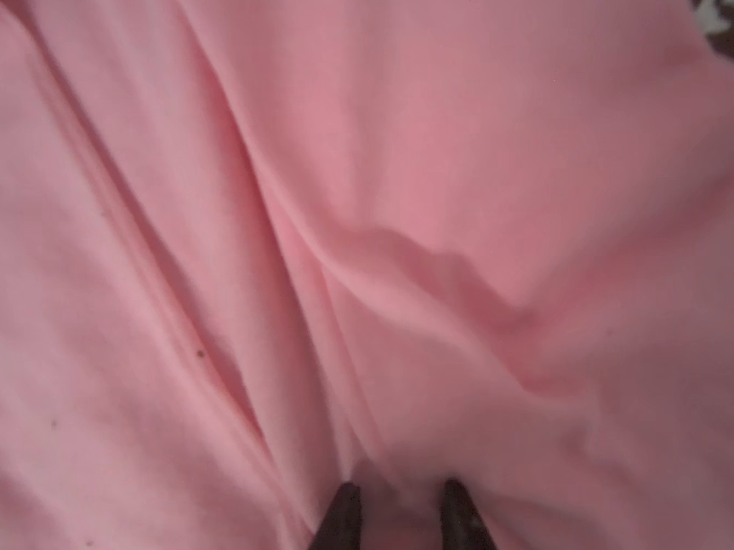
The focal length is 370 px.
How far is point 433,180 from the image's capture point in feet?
0.273

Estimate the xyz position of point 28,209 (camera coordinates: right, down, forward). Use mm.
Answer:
(-77, -14, 92)

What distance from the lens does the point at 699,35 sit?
0.077 m

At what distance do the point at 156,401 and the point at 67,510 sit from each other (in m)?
0.035

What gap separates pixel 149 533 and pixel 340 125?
0.337ft

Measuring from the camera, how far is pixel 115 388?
0.305 feet

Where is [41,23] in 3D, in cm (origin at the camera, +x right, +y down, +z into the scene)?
(-7.1, -5.2, 8.9)

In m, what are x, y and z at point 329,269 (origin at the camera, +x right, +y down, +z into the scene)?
(-0.008, -0.001, 0.085)

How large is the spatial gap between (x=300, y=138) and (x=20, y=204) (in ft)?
0.219

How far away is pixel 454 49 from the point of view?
81mm

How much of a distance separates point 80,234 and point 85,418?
41mm

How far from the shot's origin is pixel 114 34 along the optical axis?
0.087 m

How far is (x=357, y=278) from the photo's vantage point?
84 millimetres

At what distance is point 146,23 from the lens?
0.085 metres

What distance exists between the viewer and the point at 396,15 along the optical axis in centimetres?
8.0

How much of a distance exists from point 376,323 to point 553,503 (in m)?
0.060

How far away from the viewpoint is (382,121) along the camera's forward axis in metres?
0.083

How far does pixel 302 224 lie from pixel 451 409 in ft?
0.175
